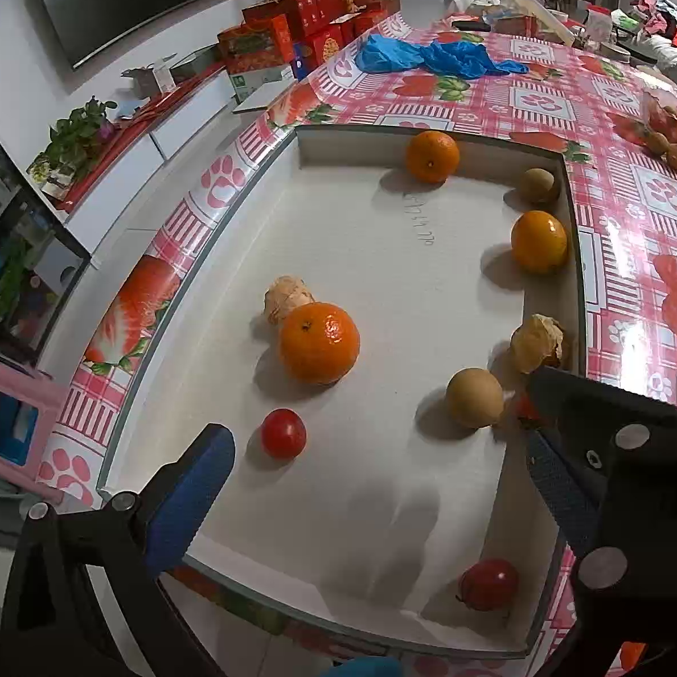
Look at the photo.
**If the large orange at (319, 339) is dragged toward the tan round fruit at (474, 395), which side of the large orange at (319, 339) trails, left or right?**
left

**To get the tan round fruit at (474, 395) sliding away from the large orange at (319, 339), which side of it do I hit, right or left, camera view?**
left

